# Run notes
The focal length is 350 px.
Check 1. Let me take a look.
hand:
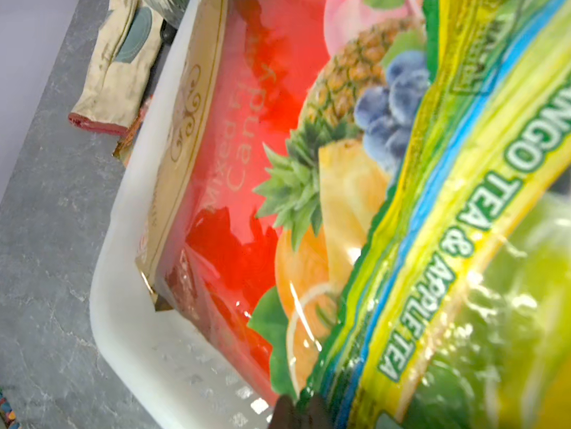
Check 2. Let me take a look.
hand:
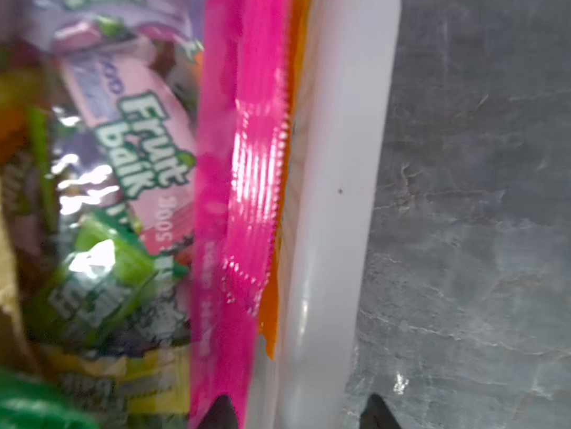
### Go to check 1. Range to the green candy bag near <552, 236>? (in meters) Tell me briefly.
It's roughly 0.058 m from the lens.

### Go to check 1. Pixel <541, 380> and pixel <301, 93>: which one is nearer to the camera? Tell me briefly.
Should be pixel <541, 380>.

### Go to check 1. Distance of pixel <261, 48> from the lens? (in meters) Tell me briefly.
0.124 m.

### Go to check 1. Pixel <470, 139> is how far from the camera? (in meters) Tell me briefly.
Estimated at 0.068 m.

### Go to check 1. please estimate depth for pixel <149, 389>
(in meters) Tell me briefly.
Somewhere near 0.177 m.

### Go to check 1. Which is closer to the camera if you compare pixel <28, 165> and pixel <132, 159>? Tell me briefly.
It's pixel <132, 159>.

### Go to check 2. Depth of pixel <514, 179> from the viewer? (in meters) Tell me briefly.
0.170 m, roughly.

